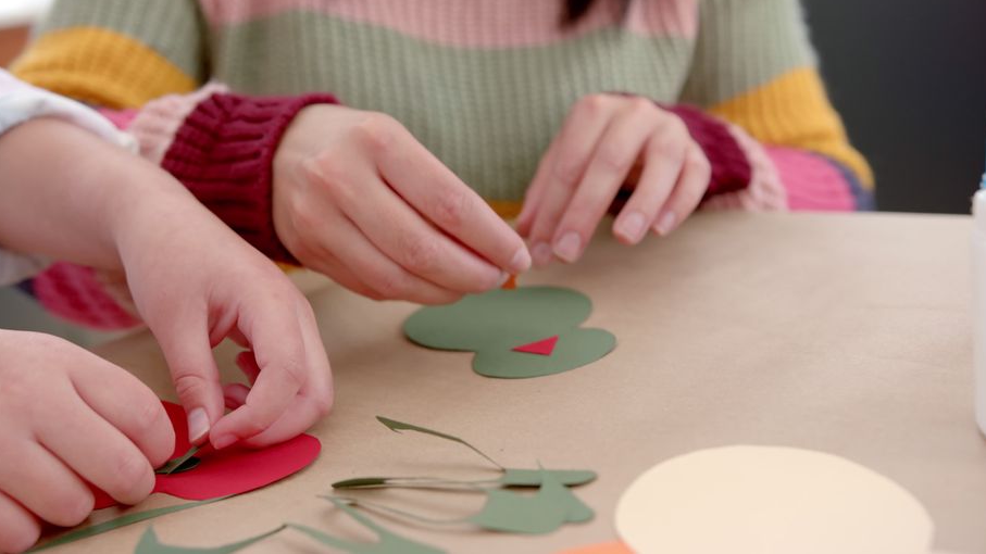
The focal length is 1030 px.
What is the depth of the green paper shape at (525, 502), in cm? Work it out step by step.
Endpoints: (470, 518), (593, 518)
Real span ≈ 4.1 cm
Span in the image = 593 − 470 = 123 px
Distance = focal length × real span ÷ span in the image = 1030 × 4.1 ÷ 123 = 34.3 cm
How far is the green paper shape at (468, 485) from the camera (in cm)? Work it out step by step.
Endpoints: (333, 483), (597, 476)
Real span ≈ 9.4 cm
Span in the image = √((597 − 333)² + (483 − 476)²) = 264 px
Distance = focal length × real span ÷ span in the image = 1030 × 9.4 ÷ 264 = 36.7 cm
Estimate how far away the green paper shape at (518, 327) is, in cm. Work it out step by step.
Endpoints: (401, 331), (593, 308)
Real span ≈ 9.9 cm
Span in the image = √((593 − 401)² + (331 − 308)²) = 193 px
Distance = focal length × real span ÷ span in the image = 1030 × 9.9 ÷ 193 = 52.8 cm
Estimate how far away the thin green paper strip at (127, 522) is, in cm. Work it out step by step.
Endpoints: (27, 552), (223, 497)
Real span ≈ 7.2 cm
Span in the image = √((223 − 27)² + (552 − 497)²) = 204 px
Distance = focal length × real span ÷ span in the image = 1030 × 7.2 ÷ 204 = 36.4 cm
